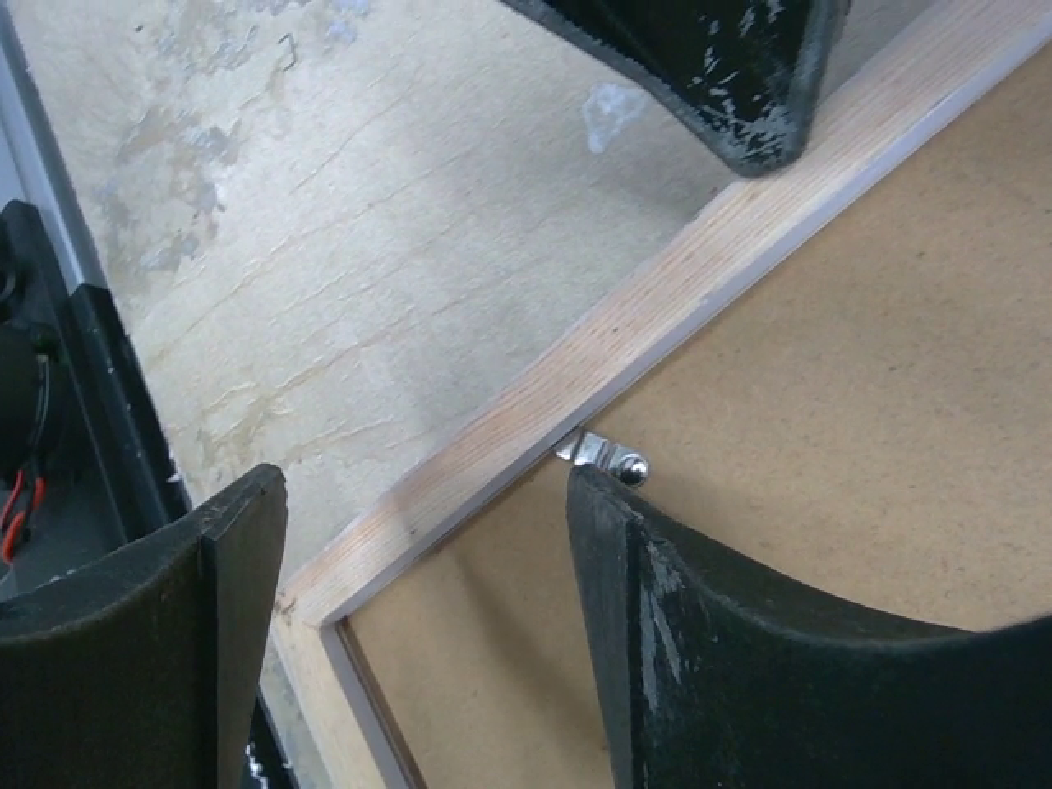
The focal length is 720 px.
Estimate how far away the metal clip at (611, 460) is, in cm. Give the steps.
True size ≈ 2.0 cm
Endpoints: (562, 440), (648, 475)
Size in pixels = √((648 − 562)² + (475 − 440)²) = 93 px
Distance from the camera = focal length × true size ÷ size in pixels = 720 × 2.0 ÷ 93 = 15.5 cm
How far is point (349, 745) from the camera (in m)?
0.169
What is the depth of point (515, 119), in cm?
18.8
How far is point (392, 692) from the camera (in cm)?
17.6
